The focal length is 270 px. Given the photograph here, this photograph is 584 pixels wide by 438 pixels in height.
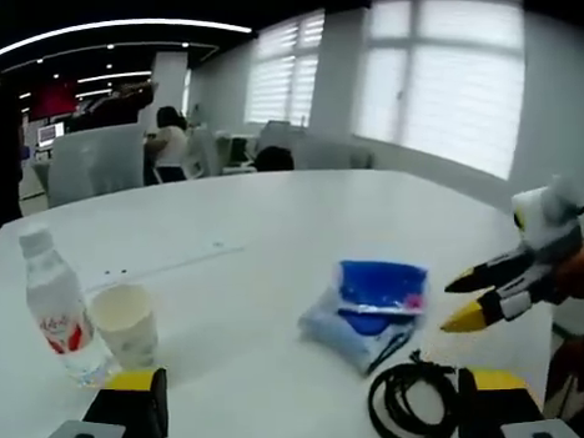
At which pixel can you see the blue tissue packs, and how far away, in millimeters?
[369,305], 334 millimeters

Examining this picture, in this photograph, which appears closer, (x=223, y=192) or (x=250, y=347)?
(x=250, y=347)

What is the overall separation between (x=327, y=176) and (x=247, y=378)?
82.5 centimetres

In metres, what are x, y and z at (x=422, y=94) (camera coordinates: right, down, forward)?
(1.057, -1.093, 1.869)

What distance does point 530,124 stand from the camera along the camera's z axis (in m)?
1.179

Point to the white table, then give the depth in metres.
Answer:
(310, 217), 0.610 metres

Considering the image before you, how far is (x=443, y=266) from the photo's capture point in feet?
1.415

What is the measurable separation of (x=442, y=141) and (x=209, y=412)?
221.3 centimetres

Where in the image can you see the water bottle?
[54, 317]

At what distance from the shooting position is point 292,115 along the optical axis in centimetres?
325.2

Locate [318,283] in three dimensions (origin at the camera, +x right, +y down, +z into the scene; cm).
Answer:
(3.9, 9.7, 38.8)

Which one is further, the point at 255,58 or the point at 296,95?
the point at 255,58

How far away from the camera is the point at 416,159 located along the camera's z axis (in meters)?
2.019

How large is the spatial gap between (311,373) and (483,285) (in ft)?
0.750

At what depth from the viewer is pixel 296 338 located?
0.957 feet

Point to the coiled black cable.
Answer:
(413,402)

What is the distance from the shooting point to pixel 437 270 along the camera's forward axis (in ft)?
1.382

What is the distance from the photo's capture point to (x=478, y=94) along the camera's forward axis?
1469mm

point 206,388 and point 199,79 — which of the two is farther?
point 199,79

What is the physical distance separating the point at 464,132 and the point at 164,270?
209.7 cm

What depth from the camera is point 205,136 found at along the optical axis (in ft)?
7.698
